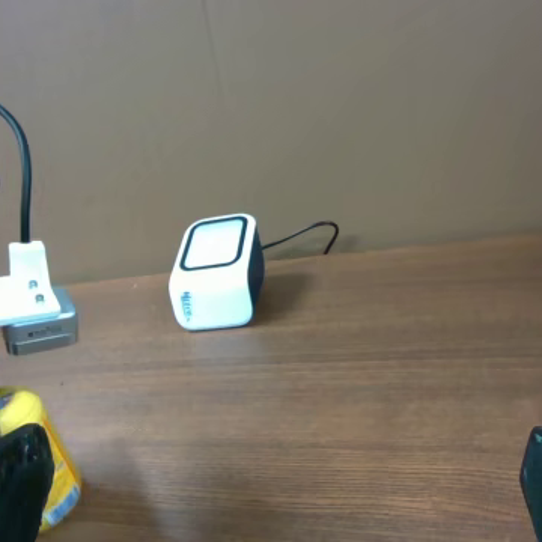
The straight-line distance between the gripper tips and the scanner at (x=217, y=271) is 429 mm.
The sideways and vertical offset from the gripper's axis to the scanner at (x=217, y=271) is 77 mm left and 145 mm down.
